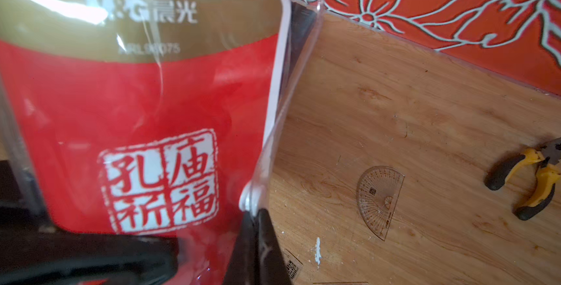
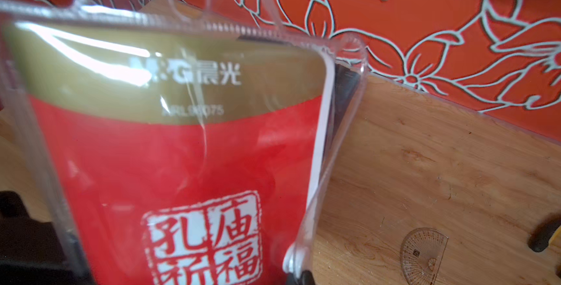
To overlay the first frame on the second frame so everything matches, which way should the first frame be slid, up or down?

down

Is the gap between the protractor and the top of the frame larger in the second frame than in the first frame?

yes

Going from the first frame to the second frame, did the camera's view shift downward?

no

